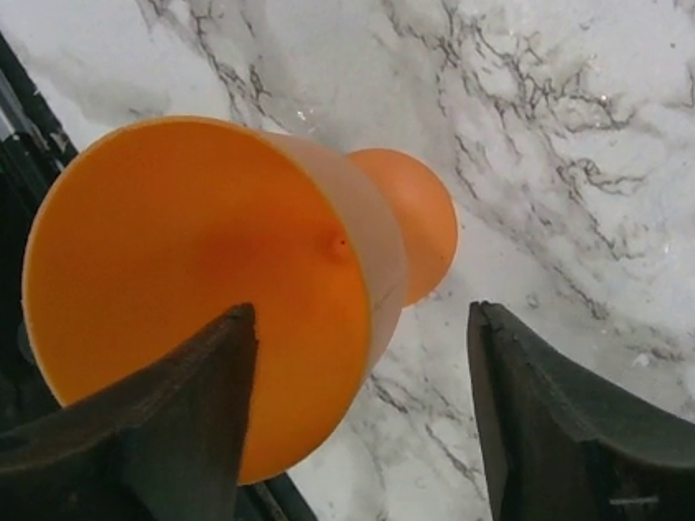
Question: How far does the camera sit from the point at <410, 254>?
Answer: 283 millimeters.

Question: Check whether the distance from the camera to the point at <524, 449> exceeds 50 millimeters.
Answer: Yes.

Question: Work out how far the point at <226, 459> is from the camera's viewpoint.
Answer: 123 millimeters.

